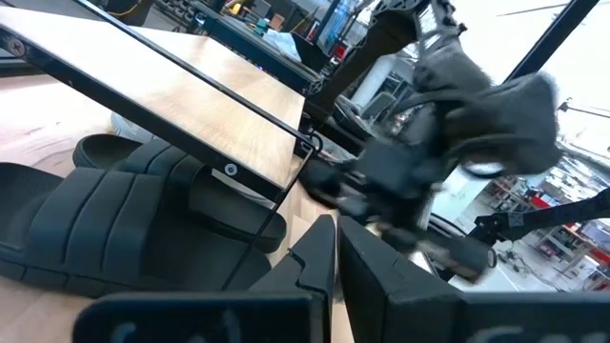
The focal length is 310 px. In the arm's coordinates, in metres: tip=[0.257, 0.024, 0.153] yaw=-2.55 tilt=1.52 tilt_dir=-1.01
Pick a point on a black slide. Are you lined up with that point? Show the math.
Black slide: at (105, 151)
Going straight down, the gripper lands: below the image
Offset right in the image ≈ -0.147 m
Offset up in the image ≈ 0.166 m
Image right, in the arm's axes = (cos(yaw), sin(yaw)) = (cos(-2.55), sin(-2.55)) = (-0.830, -0.558)
Image up, in the arm's axes = (-sin(yaw), cos(yaw)) = (0.558, -0.830)
Move = offset right * image right + offset up * image up = -0.147 * (-0.830, -0.558) + 0.166 * (0.558, -0.830) = (0.215, -0.056) m
New position = tip + move = (0.257, 0.024) + (0.215, -0.056) = (0.472, -0.032) m
Length of the move = sqrt(0.215^2 + (-0.056)^2) = 0.222 m
Lined up (within 0.02 m)? 0.222 >= 0.02, so no
